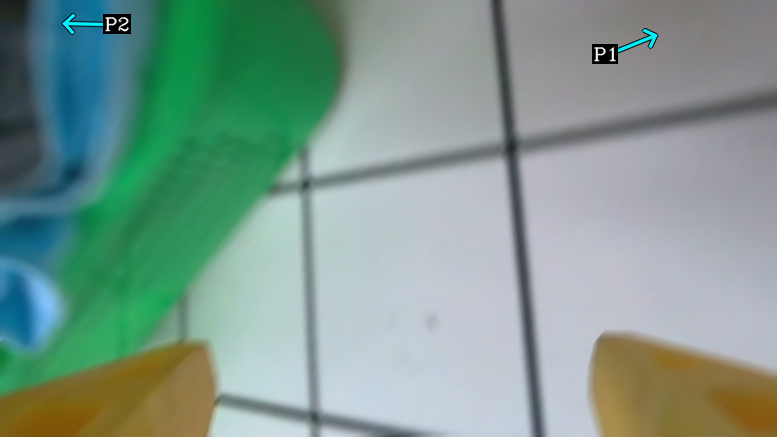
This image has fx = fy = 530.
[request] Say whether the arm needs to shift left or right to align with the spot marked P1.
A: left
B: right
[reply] B
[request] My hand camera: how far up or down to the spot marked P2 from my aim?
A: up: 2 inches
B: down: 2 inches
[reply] A
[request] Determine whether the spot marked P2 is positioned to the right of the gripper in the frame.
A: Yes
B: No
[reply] B
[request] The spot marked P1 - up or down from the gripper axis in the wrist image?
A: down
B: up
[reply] B
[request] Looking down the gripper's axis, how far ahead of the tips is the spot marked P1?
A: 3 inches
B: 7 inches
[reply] A
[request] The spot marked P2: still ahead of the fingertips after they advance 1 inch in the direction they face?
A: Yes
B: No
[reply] A
